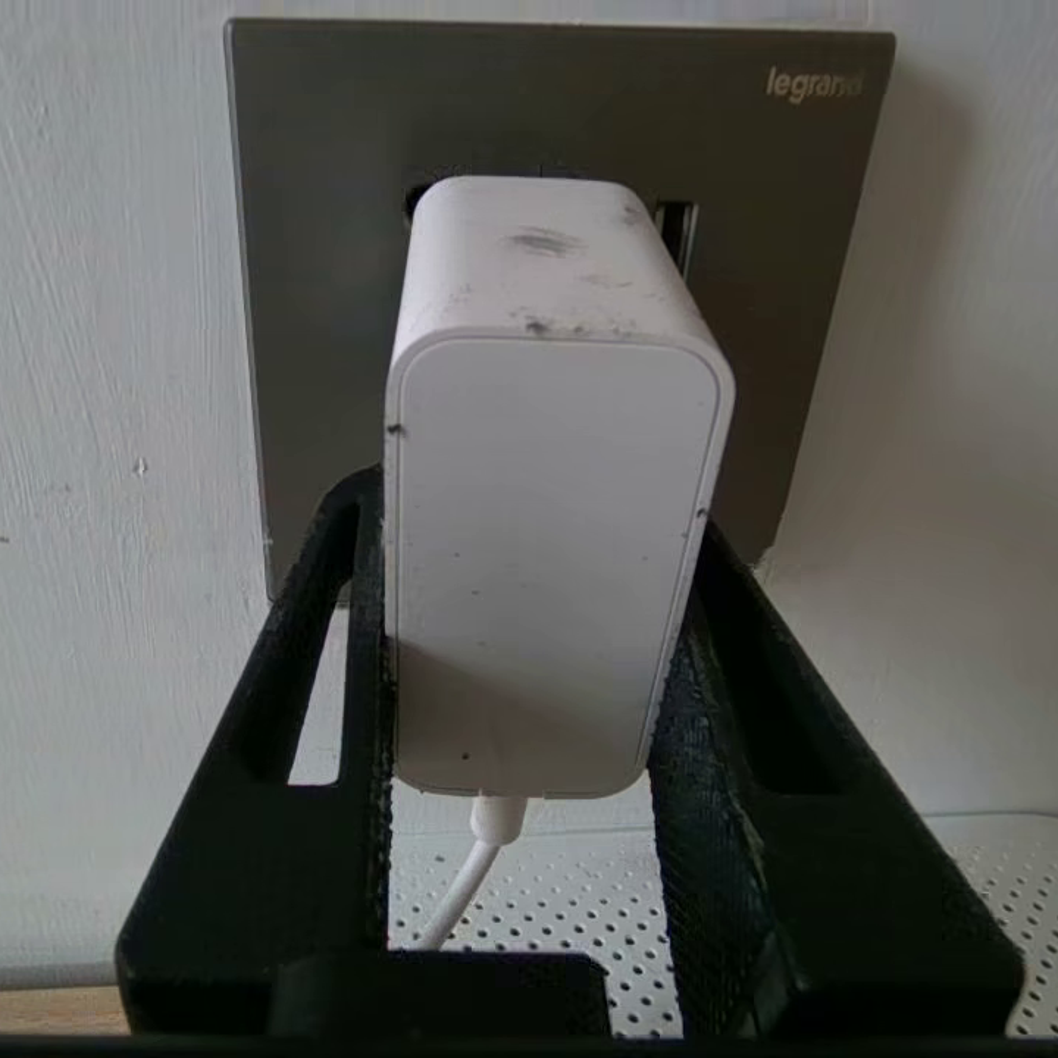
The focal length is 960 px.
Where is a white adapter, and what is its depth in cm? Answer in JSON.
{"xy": [559, 384], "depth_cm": 8.2}
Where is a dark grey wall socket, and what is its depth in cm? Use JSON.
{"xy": [701, 115], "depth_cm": 12.8}
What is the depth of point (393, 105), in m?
0.125
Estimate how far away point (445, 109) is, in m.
0.126
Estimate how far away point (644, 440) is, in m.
0.085
